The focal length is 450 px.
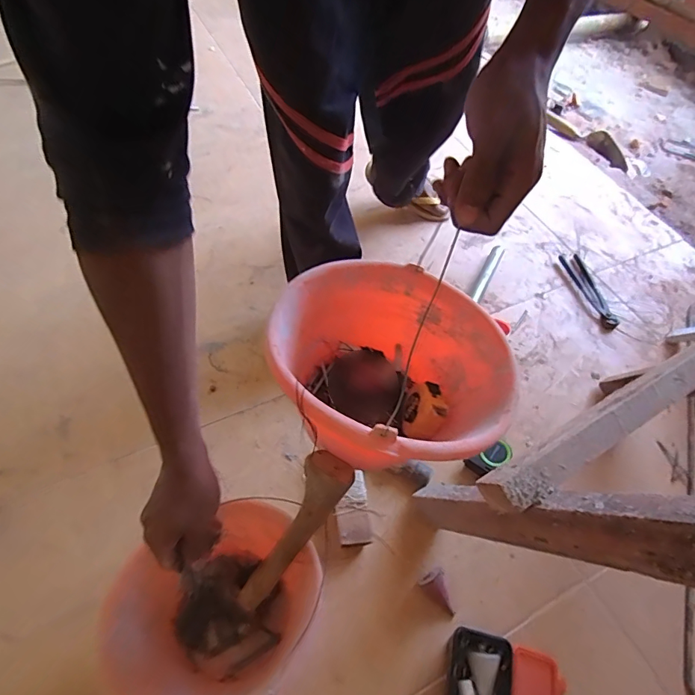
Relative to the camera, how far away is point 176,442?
1.200ft

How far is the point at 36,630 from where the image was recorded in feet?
1.96

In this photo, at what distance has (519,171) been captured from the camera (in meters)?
0.28

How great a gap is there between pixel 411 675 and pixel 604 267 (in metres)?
0.96

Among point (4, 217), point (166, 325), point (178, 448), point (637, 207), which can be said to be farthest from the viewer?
point (637, 207)

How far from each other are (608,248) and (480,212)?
993 millimetres

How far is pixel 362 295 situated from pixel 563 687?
0.62 meters

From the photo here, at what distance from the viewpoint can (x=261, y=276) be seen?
100.9 cm

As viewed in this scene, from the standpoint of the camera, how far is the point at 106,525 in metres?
0.68

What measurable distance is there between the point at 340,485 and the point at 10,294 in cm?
82.6

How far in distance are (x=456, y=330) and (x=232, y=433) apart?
47.4 centimetres

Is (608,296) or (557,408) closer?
(557,408)

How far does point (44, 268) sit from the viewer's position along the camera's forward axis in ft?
3.10

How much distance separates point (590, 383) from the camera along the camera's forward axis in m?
0.90

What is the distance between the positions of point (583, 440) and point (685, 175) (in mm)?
1354

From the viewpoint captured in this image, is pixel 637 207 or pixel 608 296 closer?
pixel 608 296

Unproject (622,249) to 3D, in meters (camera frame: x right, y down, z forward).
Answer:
(0.693, -0.247, 1.123)

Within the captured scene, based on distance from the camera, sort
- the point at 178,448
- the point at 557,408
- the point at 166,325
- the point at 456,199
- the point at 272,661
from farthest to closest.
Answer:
the point at 557,408
the point at 272,661
the point at 178,448
the point at 166,325
the point at 456,199

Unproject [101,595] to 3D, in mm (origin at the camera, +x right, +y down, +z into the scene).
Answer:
(-345, 348, 626)

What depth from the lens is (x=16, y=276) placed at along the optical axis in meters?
0.93

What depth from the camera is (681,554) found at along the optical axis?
329 mm

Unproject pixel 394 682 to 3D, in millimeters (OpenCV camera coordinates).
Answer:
(66, 463, 616)

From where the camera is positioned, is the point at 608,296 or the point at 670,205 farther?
the point at 670,205
